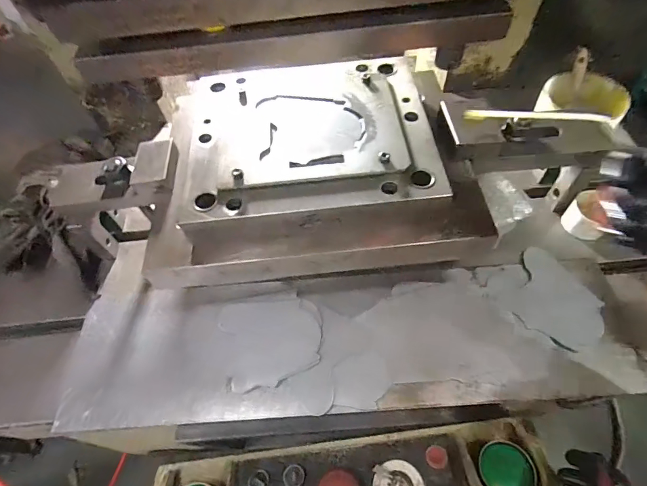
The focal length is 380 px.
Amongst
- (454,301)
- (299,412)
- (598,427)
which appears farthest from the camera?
(598,427)

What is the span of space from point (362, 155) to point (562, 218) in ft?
1.357

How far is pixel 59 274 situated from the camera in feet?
2.182

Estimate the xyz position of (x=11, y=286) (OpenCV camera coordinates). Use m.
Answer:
(-0.524, 0.073, 0.645)

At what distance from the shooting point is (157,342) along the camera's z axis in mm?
573

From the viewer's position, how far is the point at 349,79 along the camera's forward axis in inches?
22.38

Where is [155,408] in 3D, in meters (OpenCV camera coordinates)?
(-0.231, 0.228, 0.530)

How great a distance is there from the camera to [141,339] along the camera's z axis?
1.903ft

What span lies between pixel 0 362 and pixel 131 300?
19.7 centimetres

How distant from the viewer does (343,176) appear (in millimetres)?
466

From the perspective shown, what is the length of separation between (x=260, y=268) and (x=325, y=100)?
257 mm

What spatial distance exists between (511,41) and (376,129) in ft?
1.602

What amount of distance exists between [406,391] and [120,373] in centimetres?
40.9

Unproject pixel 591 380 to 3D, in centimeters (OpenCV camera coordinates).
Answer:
(35.6, 18.3, 51.1)

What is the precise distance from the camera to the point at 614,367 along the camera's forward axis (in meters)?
0.513

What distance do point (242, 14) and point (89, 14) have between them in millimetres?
97

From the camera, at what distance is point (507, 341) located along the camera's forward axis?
53.4cm

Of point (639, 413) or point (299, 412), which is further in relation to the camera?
point (639, 413)

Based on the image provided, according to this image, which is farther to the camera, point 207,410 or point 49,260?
point 49,260

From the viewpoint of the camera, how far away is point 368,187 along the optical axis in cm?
45.7

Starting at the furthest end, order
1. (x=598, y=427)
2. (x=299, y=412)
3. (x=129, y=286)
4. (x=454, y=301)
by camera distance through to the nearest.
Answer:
(x=598, y=427), (x=129, y=286), (x=454, y=301), (x=299, y=412)

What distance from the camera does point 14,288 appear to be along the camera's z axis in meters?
0.647
